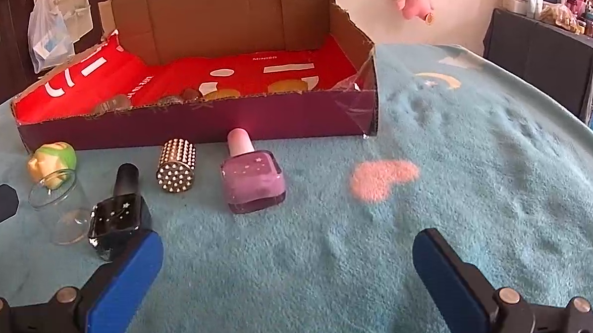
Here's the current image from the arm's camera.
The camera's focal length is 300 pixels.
Can you estimate how wide the purple nail polish bottle at (x=254, y=179) actually is? ~34 mm
What is the distance between the camera and the yellow-green toy at (x=51, y=165)? ~185 mm
Distance from camera: which is greater, the black nail polish bottle at (x=120, y=216) or the studded cylinder at (x=176, y=166)? the studded cylinder
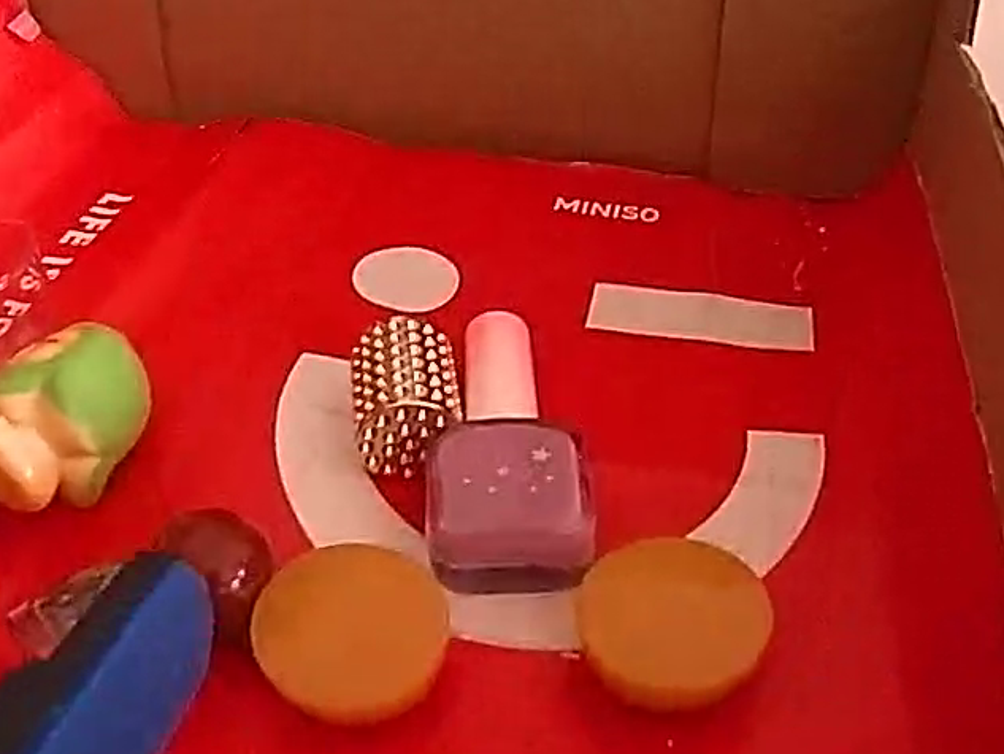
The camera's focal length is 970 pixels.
What is the distance between the camera and the studded gold cylinder at (x=408, y=394)? ~214 mm
